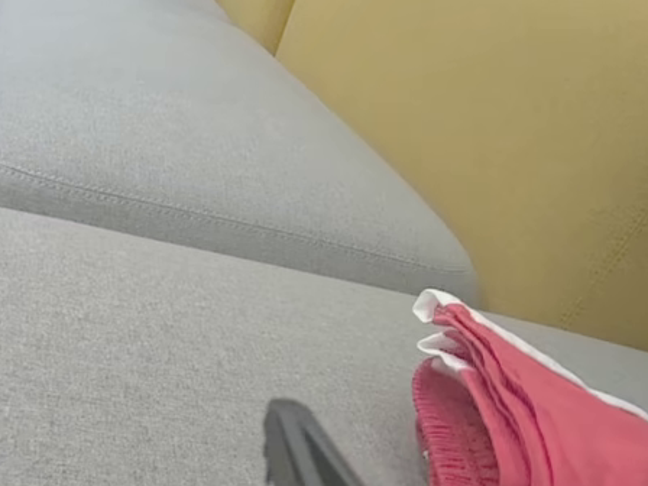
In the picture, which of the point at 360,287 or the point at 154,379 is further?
the point at 360,287

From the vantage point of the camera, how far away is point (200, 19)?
1.43 m

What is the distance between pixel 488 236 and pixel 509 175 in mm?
69

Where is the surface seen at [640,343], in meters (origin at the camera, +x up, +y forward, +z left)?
(-0.103, 0.787, -0.301)

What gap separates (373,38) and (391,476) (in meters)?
1.05

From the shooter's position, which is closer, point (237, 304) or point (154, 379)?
point (154, 379)

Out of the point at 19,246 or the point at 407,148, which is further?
the point at 407,148

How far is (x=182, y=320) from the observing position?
1.173 feet

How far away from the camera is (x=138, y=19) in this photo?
46.06 inches

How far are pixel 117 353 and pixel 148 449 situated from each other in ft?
0.20

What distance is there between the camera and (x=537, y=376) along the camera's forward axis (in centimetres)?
31.7

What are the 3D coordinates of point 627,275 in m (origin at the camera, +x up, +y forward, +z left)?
(-0.036, 0.758, -0.274)

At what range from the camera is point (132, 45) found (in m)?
0.98

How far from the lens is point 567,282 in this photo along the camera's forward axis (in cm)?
77.9

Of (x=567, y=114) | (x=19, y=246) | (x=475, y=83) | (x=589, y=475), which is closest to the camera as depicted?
(x=589, y=475)

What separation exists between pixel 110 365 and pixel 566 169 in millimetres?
615

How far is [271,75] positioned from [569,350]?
0.75 m

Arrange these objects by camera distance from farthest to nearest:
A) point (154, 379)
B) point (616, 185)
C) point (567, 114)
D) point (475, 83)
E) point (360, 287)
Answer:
point (475, 83)
point (567, 114)
point (616, 185)
point (360, 287)
point (154, 379)

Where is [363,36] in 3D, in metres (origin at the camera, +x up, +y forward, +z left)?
(0.337, 1.305, -0.055)

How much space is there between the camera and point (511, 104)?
35.93 inches

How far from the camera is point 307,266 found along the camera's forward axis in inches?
27.49

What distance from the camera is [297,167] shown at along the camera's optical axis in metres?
0.76

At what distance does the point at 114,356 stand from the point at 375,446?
0.12 metres
